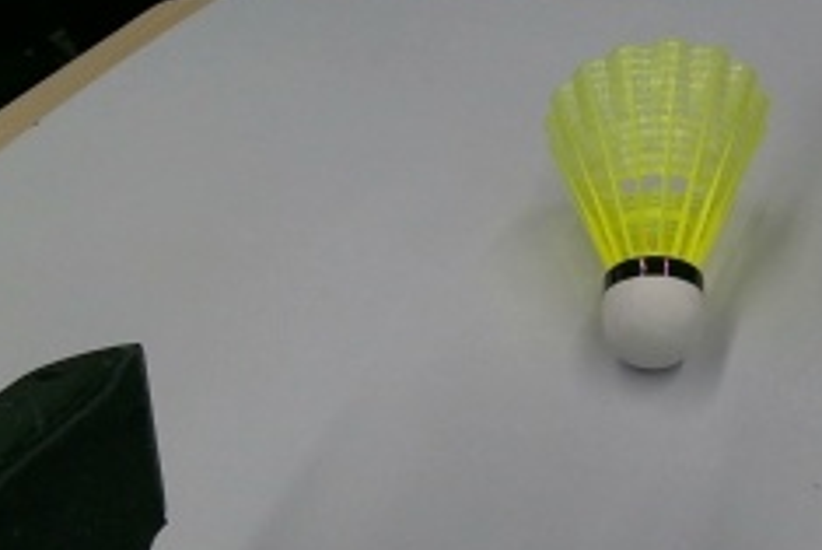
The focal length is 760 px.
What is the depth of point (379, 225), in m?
0.27
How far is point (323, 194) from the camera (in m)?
0.28
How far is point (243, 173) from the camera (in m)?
0.30
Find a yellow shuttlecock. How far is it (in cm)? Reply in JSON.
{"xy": [659, 110], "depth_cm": 20.1}
